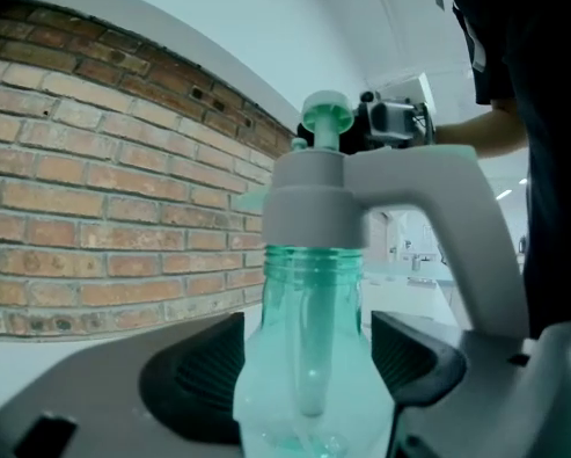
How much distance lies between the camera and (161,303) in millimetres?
360

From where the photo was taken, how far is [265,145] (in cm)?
62.7

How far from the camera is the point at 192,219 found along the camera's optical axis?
43.4 centimetres

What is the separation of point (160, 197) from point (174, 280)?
0.643ft

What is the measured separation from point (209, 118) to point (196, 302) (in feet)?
1.674

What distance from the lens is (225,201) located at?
508 millimetres

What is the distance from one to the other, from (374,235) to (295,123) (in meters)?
1.776

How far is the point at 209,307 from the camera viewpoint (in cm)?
45.3

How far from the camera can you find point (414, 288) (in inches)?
28.66

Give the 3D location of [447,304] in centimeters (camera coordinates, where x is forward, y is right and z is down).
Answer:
(46.9, 61.2, 29.8)

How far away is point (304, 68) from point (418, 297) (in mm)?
1098

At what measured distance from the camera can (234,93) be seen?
1.654 feet

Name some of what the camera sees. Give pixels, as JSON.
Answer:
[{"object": "green spray bottle", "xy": [310, 331]}]

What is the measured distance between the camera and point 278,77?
0.461 m

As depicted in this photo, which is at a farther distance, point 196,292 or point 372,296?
point 372,296

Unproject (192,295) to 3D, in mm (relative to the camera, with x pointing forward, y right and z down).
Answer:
(421, -243, 169)

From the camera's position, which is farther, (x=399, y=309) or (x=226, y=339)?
(x=399, y=309)

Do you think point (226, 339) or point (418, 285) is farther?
point (418, 285)
